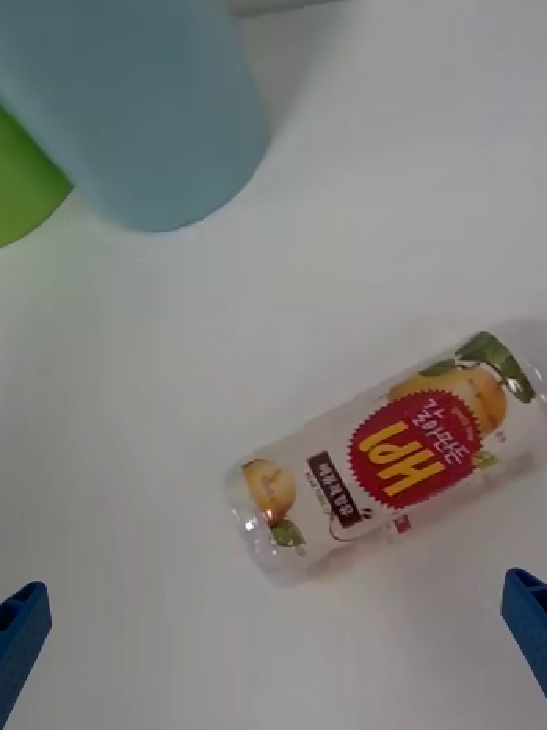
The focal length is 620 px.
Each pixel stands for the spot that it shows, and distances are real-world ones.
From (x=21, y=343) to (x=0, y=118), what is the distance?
0.159 metres

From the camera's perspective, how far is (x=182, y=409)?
1.254 ft

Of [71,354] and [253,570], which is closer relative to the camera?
[253,570]

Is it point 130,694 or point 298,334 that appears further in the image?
point 298,334

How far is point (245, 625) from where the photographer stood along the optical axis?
0.310 metres

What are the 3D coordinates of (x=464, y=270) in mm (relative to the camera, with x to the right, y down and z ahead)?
(110, -54, 360)

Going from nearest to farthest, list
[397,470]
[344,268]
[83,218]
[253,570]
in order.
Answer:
[397,470] < [253,570] < [344,268] < [83,218]

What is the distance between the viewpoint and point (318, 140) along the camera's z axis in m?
0.444

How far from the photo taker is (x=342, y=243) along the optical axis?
1.305 feet

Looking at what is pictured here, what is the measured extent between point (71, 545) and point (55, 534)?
0.57 inches

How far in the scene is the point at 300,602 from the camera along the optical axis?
12.08 inches

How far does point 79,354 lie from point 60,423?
0.052m

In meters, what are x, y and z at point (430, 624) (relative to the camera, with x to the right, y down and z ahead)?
(0.075, 0.123, 0.283)

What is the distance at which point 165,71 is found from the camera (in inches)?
14.26

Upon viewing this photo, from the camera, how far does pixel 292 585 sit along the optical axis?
1.023 ft

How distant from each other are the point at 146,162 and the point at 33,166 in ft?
0.430

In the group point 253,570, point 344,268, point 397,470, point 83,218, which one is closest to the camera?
point 397,470

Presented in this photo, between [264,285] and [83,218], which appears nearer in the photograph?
[264,285]

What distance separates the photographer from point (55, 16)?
317 mm

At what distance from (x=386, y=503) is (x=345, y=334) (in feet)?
0.433

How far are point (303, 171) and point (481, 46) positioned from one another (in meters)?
0.145

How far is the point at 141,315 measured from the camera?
0.428 m

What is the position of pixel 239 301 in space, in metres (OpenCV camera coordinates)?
(-0.022, -0.040, 0.405)
